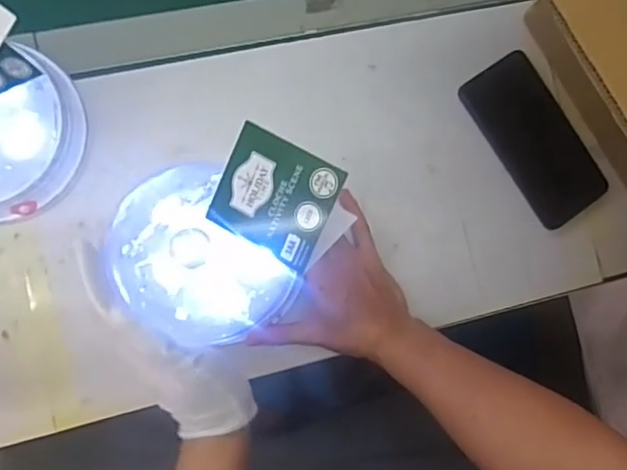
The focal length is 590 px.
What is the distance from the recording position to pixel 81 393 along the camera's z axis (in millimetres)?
533

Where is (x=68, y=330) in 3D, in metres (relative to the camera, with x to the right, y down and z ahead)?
(-0.209, 0.082, 0.534)

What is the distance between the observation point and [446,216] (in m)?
0.565

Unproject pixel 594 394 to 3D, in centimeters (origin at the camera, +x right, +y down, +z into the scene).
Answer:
(45.3, 25.6, 91.2)

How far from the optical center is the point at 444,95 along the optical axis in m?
0.568

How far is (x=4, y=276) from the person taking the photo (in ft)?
1.746

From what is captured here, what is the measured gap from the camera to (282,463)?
584 mm

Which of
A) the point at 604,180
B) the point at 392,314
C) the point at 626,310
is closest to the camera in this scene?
the point at 392,314

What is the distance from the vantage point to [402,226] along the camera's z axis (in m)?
0.563

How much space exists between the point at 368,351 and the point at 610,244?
0.887ft

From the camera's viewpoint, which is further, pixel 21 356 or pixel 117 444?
pixel 117 444

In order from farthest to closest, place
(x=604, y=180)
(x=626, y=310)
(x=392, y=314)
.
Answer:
(x=626, y=310), (x=604, y=180), (x=392, y=314)

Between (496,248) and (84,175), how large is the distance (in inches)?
15.14

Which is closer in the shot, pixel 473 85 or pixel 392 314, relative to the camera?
pixel 392 314

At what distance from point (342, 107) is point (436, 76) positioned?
9.9 centimetres

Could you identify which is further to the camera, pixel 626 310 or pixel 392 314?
pixel 626 310

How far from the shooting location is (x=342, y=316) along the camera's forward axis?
0.498 meters

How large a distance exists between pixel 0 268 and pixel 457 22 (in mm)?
467

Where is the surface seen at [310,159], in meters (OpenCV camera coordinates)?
(-0.001, -0.042, 0.333)

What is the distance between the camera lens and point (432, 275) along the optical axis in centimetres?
56.0

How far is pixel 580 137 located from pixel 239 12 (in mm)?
352

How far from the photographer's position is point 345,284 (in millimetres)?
499

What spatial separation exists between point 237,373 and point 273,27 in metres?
0.336
